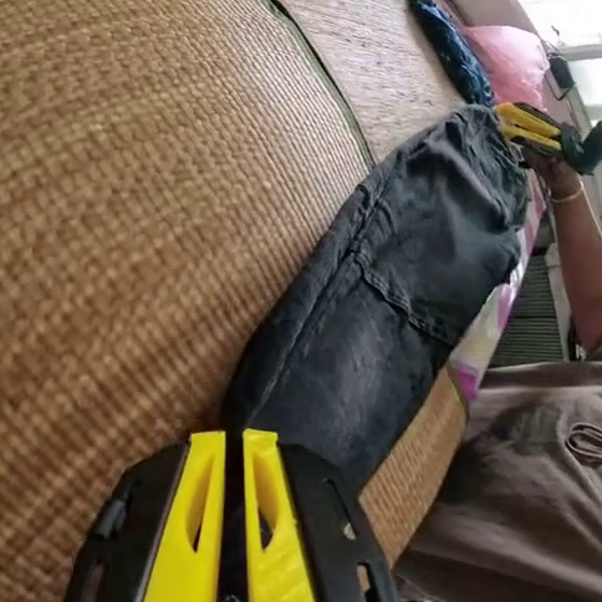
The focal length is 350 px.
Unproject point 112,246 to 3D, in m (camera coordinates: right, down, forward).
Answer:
(-0.087, -0.031, 0.155)

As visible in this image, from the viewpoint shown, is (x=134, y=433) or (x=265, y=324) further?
(x=265, y=324)

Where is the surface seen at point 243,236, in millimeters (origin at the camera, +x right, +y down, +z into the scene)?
(-32, -38, 208)

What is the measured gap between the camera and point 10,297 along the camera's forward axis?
119mm

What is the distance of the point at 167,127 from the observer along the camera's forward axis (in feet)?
0.608

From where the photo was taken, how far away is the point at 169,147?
186 millimetres

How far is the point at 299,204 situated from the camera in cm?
24.5

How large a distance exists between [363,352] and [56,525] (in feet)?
0.741

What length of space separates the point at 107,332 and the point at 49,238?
2.06 inches

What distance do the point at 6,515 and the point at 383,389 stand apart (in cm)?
26.2

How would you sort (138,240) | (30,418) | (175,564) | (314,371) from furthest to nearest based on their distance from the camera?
(314,371) > (138,240) > (30,418) > (175,564)

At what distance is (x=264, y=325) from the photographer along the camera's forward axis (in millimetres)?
204

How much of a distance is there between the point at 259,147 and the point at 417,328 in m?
0.200

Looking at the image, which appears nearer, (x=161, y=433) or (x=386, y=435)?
(x=161, y=433)

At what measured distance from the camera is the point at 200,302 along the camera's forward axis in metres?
0.181

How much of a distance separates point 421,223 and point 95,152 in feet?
0.973

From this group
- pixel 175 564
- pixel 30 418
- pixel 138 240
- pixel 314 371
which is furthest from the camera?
pixel 314 371

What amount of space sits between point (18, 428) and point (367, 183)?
1.003ft

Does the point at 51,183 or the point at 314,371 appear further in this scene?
the point at 314,371

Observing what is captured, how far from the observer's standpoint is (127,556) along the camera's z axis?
5.5cm

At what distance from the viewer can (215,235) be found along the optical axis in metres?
0.196

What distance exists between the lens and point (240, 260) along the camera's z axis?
0.204 m

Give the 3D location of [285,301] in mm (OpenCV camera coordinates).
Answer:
(-9, 0, 216)
